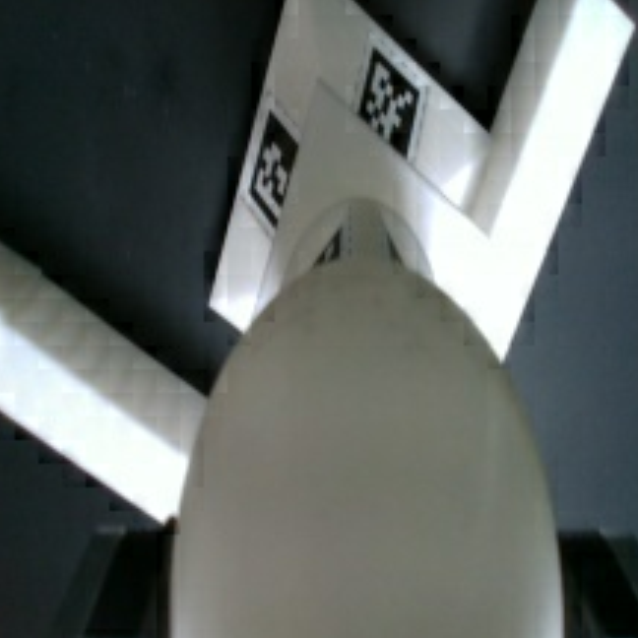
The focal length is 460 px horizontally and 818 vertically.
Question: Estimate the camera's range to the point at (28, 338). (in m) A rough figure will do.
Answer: Approx. 0.17 meters.

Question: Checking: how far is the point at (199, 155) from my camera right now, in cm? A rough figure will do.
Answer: Approx. 19 centimeters.

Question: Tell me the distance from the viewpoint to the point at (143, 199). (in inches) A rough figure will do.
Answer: Approx. 8 inches.

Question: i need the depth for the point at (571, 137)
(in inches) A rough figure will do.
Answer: Approx. 6 inches.

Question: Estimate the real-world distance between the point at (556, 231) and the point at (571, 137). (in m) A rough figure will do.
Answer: Approx. 0.05 meters.

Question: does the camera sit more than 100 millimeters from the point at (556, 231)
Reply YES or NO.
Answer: YES.

